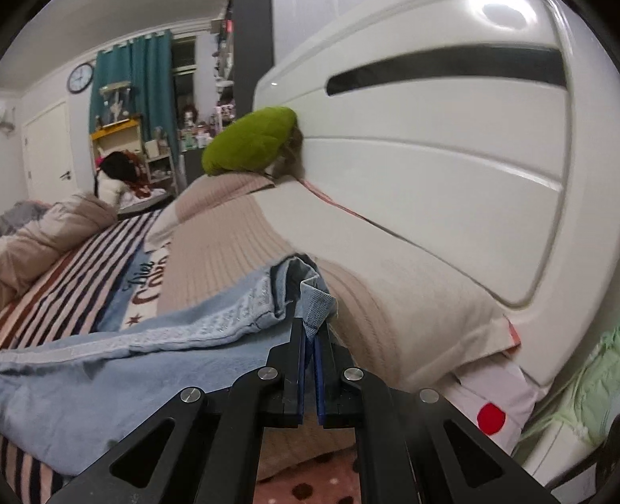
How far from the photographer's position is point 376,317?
0.638 ft

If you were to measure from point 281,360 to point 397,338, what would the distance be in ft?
0.434

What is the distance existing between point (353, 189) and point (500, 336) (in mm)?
394

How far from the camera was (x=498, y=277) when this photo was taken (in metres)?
0.238

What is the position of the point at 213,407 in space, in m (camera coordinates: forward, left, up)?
(0.062, 0.030, -0.048)

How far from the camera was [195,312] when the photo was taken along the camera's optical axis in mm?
214

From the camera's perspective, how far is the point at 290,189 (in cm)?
65.2

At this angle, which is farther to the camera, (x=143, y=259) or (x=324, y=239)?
(x=143, y=259)

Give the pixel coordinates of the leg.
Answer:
(110,370)

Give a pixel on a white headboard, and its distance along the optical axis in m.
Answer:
(430, 171), 0.317 m

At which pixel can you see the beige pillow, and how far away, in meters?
[238,254], 0.417 meters

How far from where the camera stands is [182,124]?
7.734 feet

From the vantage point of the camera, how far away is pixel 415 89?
297 millimetres

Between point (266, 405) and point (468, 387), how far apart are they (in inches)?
10.43

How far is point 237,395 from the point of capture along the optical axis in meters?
0.065

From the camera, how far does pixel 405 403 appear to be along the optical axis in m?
0.063

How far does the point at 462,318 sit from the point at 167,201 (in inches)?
82.54

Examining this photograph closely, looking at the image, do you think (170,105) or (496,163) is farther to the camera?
(170,105)

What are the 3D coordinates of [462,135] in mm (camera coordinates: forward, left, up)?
(252, -201, 155)

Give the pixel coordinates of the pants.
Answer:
[310, 286]

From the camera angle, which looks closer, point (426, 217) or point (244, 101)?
point (426, 217)
